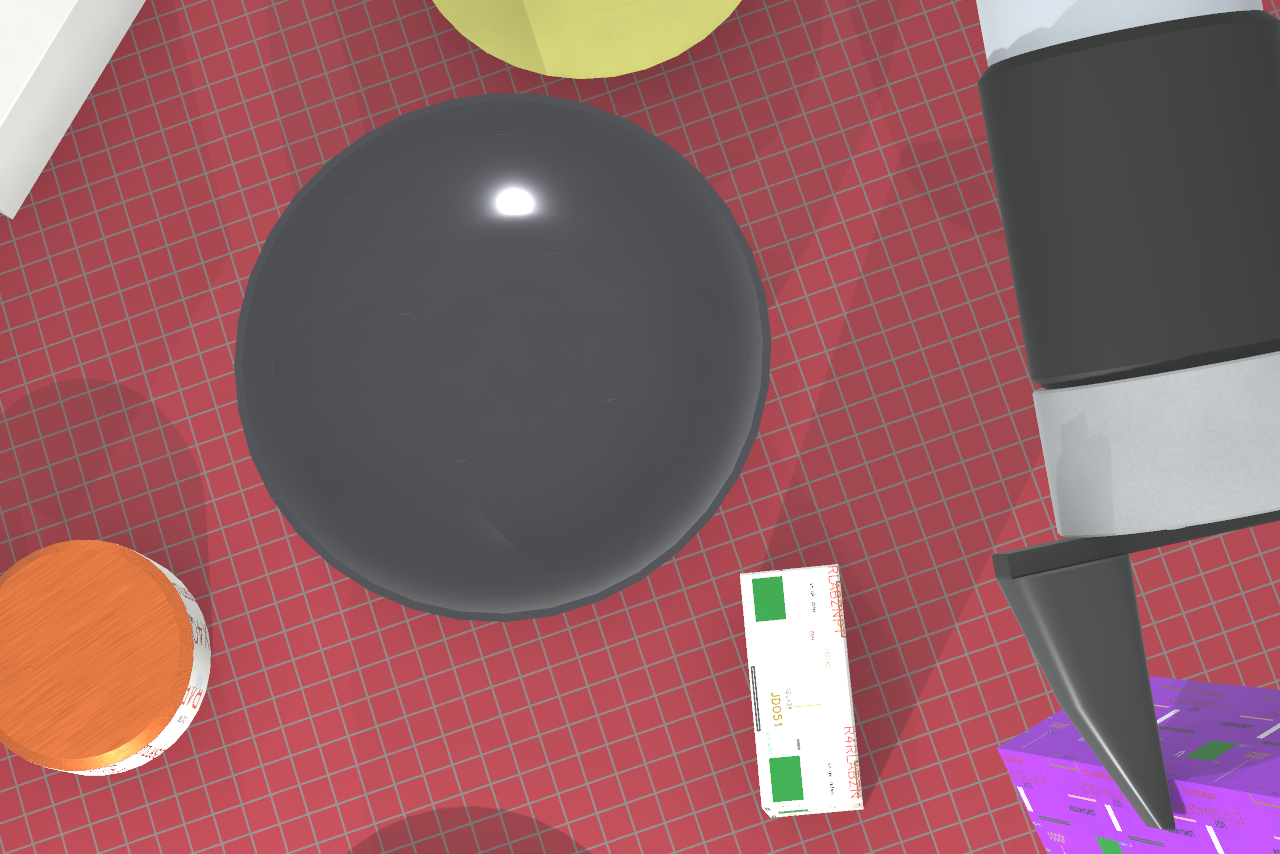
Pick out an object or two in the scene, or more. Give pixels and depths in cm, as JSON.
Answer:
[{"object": "can", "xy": [97, 658], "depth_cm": 98.3}]

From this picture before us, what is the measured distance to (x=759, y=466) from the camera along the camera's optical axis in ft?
3.315

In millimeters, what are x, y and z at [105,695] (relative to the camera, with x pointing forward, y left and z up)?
(980, 194, -98)

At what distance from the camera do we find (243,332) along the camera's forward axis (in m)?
0.975

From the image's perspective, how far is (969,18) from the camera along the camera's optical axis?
1.036 m

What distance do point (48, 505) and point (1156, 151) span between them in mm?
545

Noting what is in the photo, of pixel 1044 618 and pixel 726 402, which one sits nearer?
pixel 1044 618

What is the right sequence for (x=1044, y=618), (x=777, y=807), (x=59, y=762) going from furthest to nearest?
(x=59, y=762) > (x=777, y=807) > (x=1044, y=618)

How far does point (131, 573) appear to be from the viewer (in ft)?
3.242

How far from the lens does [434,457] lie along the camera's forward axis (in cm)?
101.7

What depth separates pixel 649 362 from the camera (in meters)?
1.016

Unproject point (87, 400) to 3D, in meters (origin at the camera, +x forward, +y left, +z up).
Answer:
(1.038, 0.213, 0.010)

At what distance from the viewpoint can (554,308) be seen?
1.025 m

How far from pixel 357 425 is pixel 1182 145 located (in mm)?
461

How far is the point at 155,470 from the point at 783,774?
11.02 inches

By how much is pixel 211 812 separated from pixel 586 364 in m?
0.218

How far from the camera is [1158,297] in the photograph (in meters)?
0.622

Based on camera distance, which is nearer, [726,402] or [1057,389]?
[1057,389]
